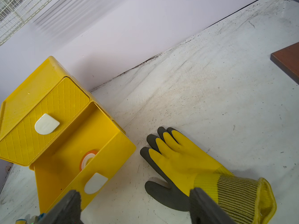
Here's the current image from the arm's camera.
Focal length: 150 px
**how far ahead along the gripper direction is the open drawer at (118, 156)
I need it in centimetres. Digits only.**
15.1

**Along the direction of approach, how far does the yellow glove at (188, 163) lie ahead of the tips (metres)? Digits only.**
0.153

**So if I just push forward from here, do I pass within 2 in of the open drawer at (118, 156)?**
No.

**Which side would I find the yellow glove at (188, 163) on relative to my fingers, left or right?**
right

